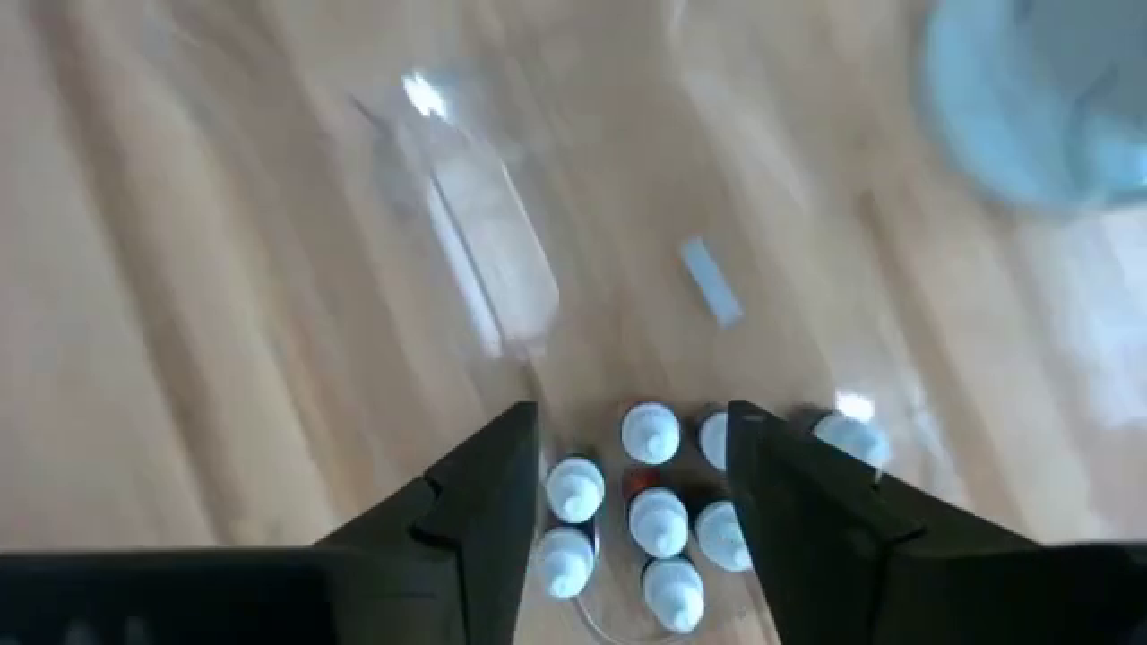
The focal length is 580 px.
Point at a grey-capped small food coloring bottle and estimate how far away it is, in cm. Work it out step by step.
Location: (671, 579)
Edges: (644, 595), (703, 595)
Size in pixels = 703 - 644 = 59 px
Actual size ≈ 1.9 cm
Distance from the camera = focal length * actual size / size in pixels = 580 * 1.9 / 59 = 18.7 cm
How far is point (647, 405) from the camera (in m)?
0.196
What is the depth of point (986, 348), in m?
0.214
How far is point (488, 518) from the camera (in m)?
0.069
